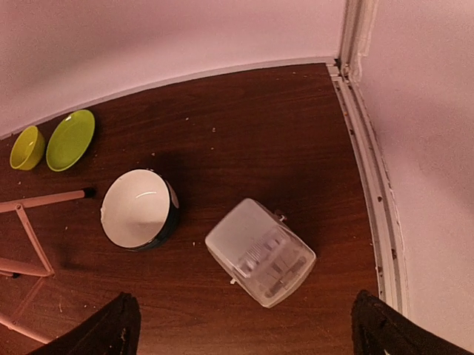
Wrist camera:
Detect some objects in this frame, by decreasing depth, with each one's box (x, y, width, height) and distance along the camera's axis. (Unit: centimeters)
yellow cup: [10, 126, 35, 45], 47.3 cm
green plate: [46, 109, 49, 63], 46.5 cm
white and black bowl: [101, 169, 78, 82], 35.7 cm
clear plastic container: [206, 199, 110, 109], 13.7 cm

